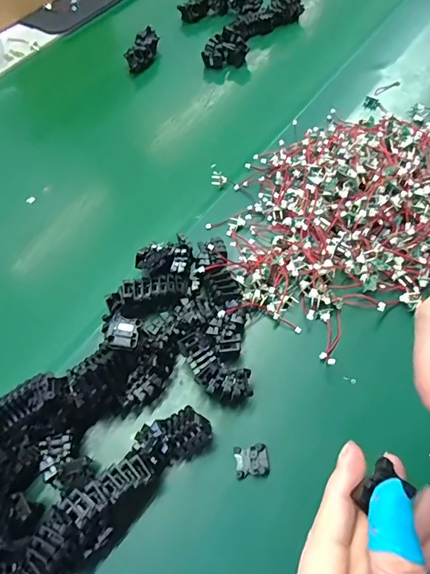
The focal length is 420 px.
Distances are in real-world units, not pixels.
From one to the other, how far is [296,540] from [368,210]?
0.27 metres

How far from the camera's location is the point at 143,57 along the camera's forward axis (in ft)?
1.82

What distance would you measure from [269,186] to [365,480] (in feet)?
1.00

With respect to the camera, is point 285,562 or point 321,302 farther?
point 321,302

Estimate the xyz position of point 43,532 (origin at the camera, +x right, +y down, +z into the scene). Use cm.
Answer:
(-10.1, 14.4, 24.5)

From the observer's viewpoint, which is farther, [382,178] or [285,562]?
[382,178]

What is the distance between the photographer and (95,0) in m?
0.67

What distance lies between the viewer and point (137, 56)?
21.67 inches

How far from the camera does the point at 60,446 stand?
0.958ft

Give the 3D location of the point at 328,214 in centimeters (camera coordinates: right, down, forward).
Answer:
(10.5, -6.7, 38.4)

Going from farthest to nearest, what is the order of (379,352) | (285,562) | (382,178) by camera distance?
(382,178)
(379,352)
(285,562)

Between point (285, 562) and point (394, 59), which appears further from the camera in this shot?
point (394, 59)

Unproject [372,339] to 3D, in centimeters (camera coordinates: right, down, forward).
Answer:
(13.0, 4.4, 34.4)

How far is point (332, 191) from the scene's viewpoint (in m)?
0.39

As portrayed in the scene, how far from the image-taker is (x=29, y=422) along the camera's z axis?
0.966 feet

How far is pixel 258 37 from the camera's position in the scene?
585mm

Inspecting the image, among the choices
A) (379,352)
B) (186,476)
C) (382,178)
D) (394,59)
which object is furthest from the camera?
(394,59)

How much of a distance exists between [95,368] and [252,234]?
197mm

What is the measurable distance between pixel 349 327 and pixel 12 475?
0.913 feet

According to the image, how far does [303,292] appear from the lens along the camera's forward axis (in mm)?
366

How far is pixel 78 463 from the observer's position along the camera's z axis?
276 millimetres

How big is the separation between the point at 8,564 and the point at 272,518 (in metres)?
0.17

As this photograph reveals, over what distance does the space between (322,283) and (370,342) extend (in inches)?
2.49
